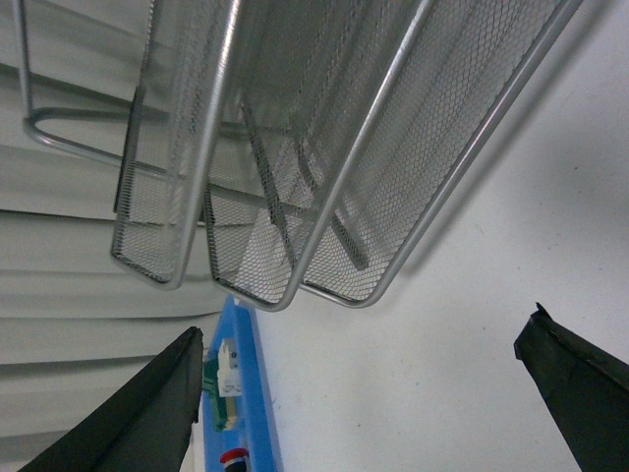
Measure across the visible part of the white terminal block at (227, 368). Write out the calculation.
Actual size ≈ 8.1 cm
Opposite edges: (224, 339), (230, 395)
Size in the image = sqrt((230 - 224)^2 + (395 - 339)^2) = 56 px
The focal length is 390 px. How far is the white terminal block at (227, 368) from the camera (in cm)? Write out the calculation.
Distance = focal length * actual size / size in the image = 390 * 8.1 / 56 = 56.4 cm
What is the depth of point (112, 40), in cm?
40.3
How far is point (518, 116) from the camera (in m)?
0.210
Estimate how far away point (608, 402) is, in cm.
7.5
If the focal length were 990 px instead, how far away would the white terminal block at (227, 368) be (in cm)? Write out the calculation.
Distance = focal length * actual size / size in the image = 990 * 8.1 / 56 = 143.2 cm
